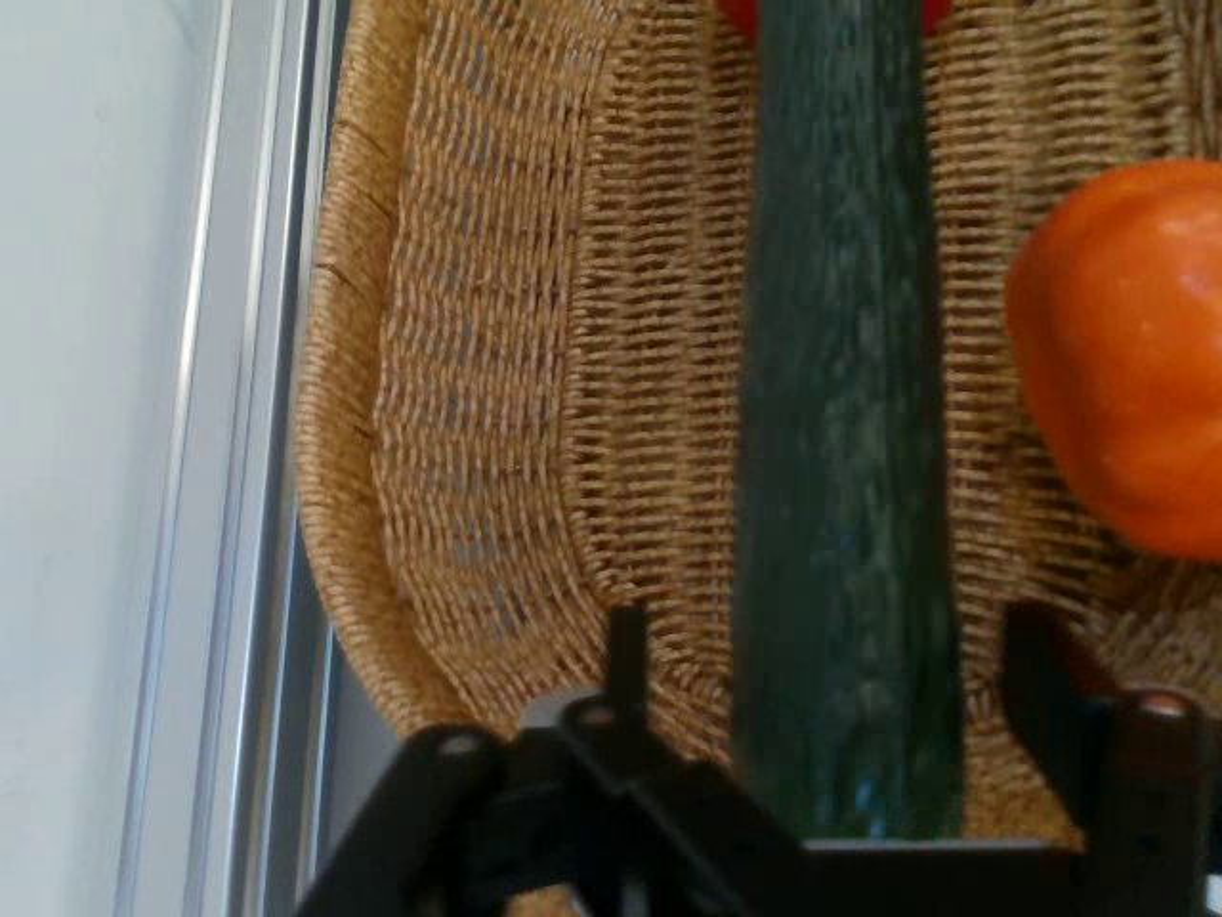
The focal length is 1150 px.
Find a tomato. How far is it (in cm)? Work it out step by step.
Position in the image: (1137, 365)
Endpoints: (1114, 170), (1114, 532)
Span in the image = 532 - 170 = 362 px
Real span ≈ 7.5 cm
Distance from the camera = focal length * real span / span in the image = 1150 * 7.5 / 362 = 23.8 cm
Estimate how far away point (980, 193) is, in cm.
32.0
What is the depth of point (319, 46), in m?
0.482
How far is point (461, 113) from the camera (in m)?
0.378
